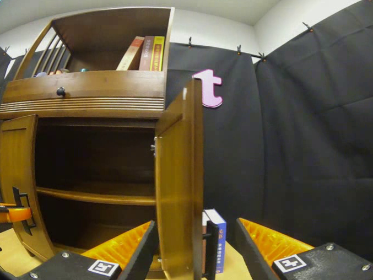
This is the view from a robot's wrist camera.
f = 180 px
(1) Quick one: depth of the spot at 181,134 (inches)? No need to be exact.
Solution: Estimated at 8 inches.
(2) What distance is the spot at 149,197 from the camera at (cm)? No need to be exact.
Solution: Roughly 49 centimetres from the viewpoint.
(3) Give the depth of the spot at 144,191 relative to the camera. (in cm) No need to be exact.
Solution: It's about 56 centimetres away.
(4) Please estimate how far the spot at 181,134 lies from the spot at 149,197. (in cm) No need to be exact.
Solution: My estimate is 36 centimetres.
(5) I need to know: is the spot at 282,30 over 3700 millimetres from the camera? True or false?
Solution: False.
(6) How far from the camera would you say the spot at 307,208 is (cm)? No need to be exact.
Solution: Depth: 68 centimetres.
